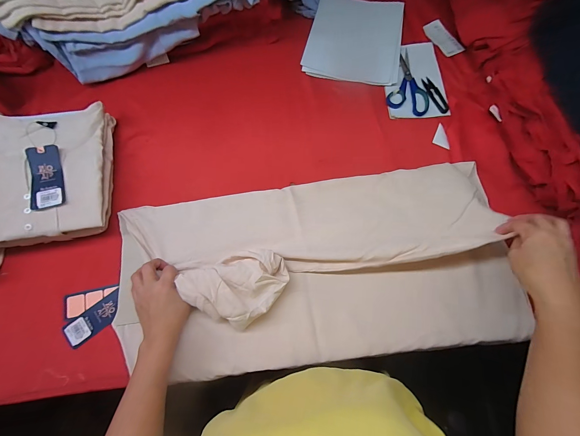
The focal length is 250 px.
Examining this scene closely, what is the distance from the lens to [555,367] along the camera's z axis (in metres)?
0.29

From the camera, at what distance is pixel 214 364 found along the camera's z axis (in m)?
0.40

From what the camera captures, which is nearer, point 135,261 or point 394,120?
point 135,261

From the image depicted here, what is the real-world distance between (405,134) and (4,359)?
0.94m

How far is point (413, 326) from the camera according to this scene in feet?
1.41

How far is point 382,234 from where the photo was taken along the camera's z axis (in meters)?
0.45

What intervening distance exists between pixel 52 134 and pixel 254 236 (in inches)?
16.80

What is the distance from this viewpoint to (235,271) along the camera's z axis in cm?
40.1

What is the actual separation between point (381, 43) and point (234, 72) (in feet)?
1.14

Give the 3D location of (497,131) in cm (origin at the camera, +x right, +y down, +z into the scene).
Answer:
(42.7, -17.8, 52.1)

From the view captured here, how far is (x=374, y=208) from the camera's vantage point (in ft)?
1.56

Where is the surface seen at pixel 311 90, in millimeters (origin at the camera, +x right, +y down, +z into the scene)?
(50, -288, 573)

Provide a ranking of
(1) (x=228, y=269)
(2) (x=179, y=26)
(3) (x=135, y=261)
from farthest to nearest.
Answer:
(2) (x=179, y=26)
(3) (x=135, y=261)
(1) (x=228, y=269)

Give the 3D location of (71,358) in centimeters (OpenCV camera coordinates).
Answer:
(-36.2, 23.1, 41.8)

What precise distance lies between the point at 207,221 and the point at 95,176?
215 mm

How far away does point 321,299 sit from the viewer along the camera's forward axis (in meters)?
0.43

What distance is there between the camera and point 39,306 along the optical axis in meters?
0.49

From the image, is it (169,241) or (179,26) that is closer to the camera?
(169,241)

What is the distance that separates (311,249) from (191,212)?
9.30 inches

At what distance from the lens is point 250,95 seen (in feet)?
1.92

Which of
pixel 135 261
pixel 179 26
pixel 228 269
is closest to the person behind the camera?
pixel 228 269

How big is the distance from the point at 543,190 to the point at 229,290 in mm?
583
